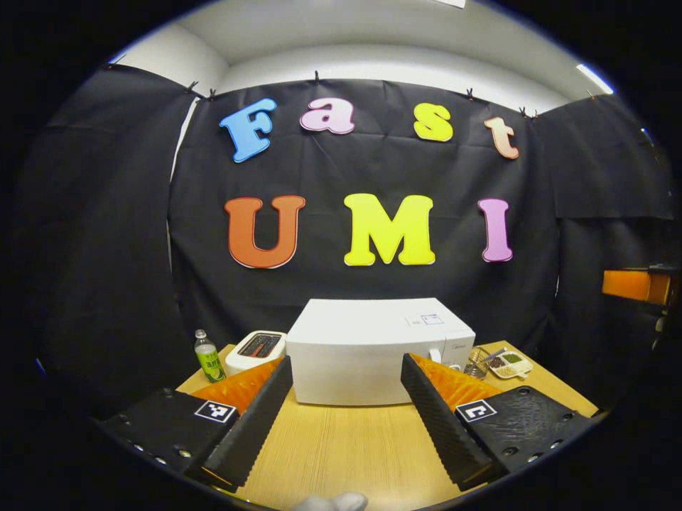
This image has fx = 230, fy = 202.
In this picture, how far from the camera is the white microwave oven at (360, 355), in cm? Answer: 39.9
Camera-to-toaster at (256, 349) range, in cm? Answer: 48.1
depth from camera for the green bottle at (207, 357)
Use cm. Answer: 45.6
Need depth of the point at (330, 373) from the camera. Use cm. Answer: 41.0
